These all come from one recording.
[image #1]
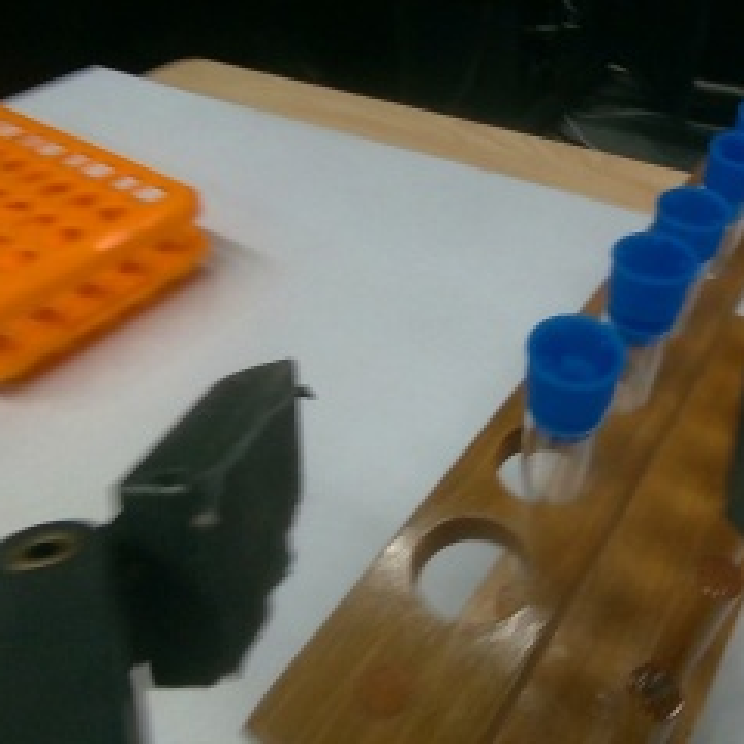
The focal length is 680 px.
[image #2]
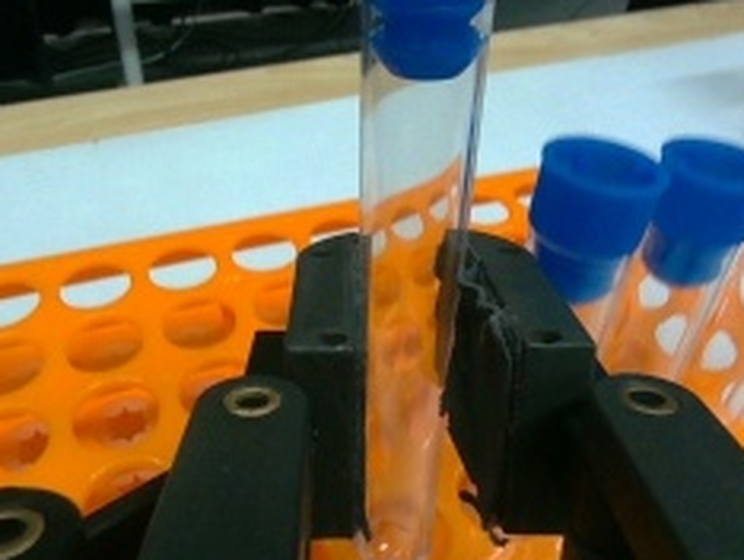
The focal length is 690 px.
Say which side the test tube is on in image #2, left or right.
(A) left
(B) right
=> B
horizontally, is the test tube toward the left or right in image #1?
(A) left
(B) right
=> B
